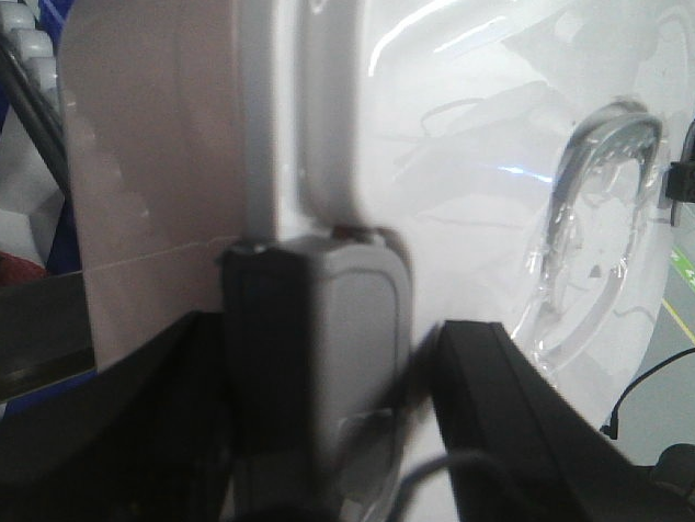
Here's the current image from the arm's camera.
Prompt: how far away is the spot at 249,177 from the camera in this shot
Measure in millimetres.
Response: 89 mm

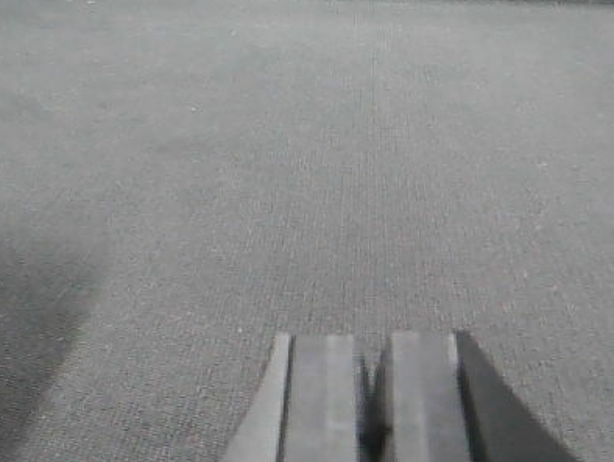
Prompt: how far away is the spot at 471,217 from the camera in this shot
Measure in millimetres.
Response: 443 mm

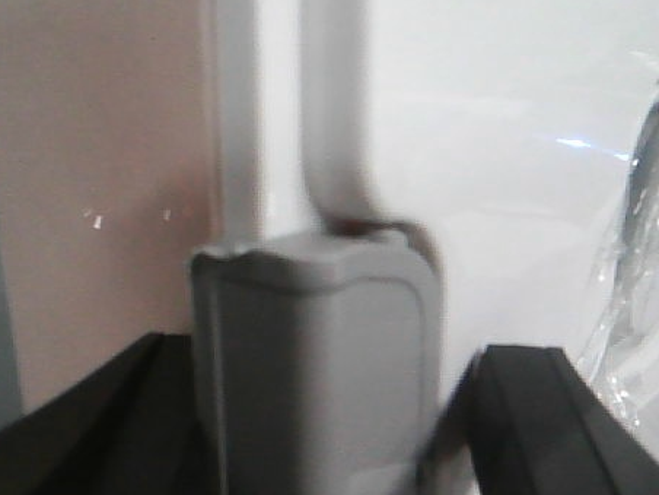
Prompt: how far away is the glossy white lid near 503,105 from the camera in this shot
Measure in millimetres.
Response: 119 mm

